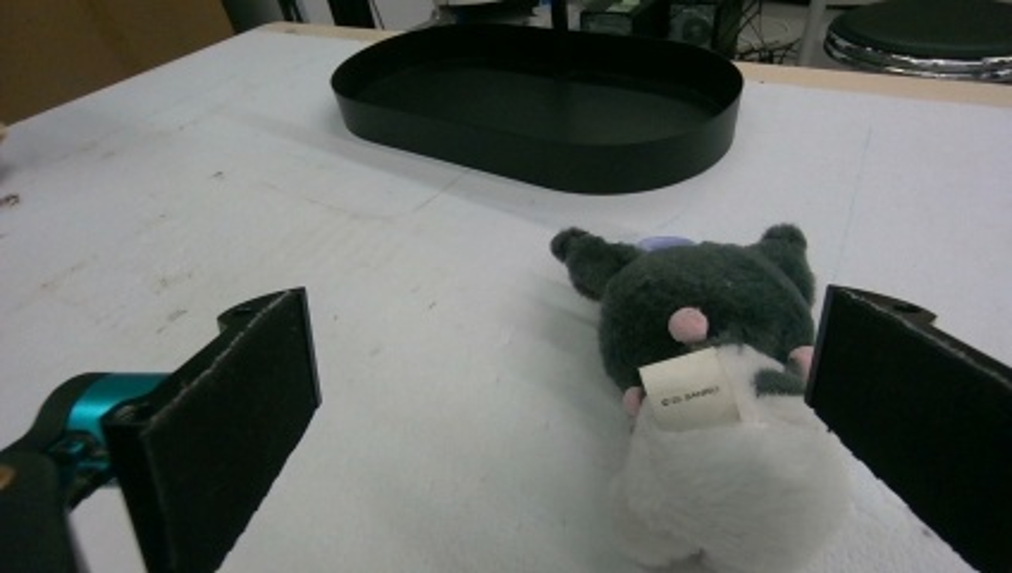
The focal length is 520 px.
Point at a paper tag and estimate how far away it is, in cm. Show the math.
Position in the image: (690, 390)
Opposite edges: (651, 405), (729, 383)
Size in pixels = sqrt((729 - 651)^2 + (405 - 383)^2) = 81 px
Physical size ≈ 1.7 cm
Depth = focal length * physical size / size in pixels = 520 * 1.7 / 81 = 10.9 cm
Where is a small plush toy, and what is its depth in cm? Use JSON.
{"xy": [729, 488], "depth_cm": 10.8}
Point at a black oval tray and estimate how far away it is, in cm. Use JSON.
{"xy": [578, 113], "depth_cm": 35.2}
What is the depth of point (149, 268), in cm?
27.9
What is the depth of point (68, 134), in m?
0.449
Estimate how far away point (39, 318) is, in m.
0.258
